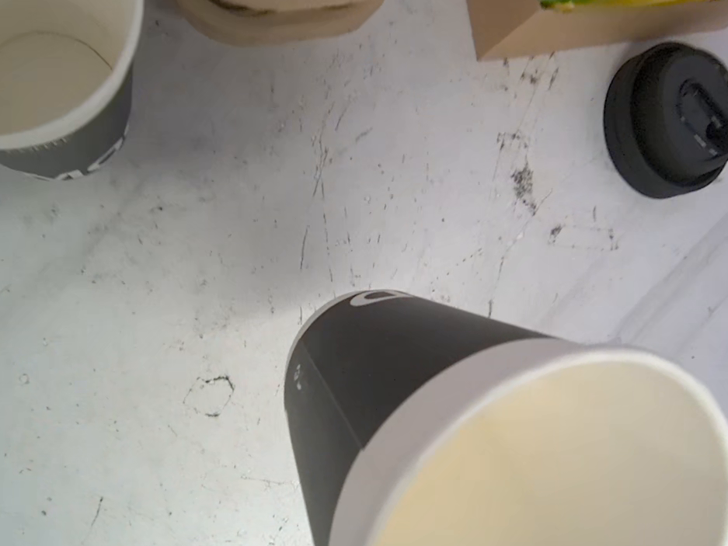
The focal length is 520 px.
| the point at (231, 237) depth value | 268 mm |
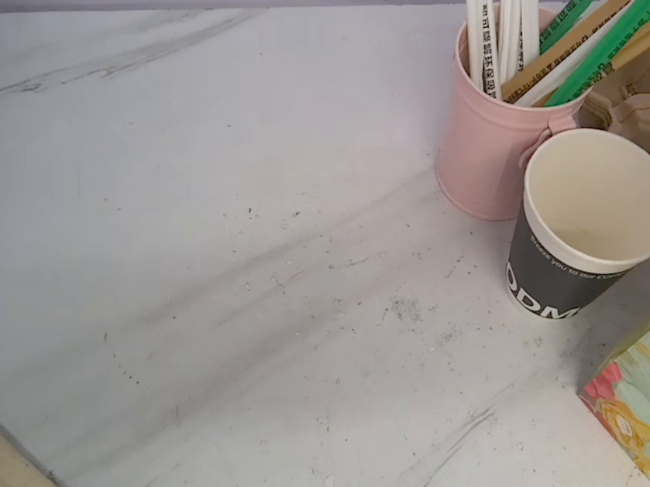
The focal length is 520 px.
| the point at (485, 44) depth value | 351 mm |
